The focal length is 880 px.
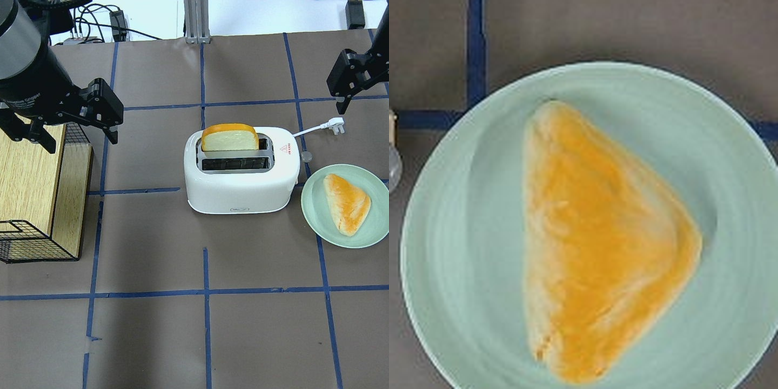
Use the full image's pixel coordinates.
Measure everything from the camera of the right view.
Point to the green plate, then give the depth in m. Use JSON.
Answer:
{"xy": [460, 317], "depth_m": 0.460}

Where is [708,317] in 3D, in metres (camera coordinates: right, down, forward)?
(0.065, 0.065, 0.474)

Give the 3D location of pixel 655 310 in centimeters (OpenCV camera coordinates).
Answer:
(3.5, 5.8, 44.7)

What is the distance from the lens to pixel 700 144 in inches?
17.87

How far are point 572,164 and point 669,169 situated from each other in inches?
2.46

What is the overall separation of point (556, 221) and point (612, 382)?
0.11 m

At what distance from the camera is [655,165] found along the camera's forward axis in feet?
1.50

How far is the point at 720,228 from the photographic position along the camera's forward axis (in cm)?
46.7

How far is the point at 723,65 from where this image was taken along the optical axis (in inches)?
18.09

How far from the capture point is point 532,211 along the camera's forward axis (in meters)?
0.42

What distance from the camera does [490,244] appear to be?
45.7cm

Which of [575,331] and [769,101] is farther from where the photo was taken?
[769,101]

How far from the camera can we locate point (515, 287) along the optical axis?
18.22 inches

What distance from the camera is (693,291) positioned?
1.547 ft

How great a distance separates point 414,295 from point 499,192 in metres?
0.07

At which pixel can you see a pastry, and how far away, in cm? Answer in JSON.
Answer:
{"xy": [610, 244], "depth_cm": 42.0}

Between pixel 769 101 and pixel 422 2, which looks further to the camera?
pixel 769 101

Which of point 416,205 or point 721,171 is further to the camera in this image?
point 721,171

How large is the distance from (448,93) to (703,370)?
0.20 m
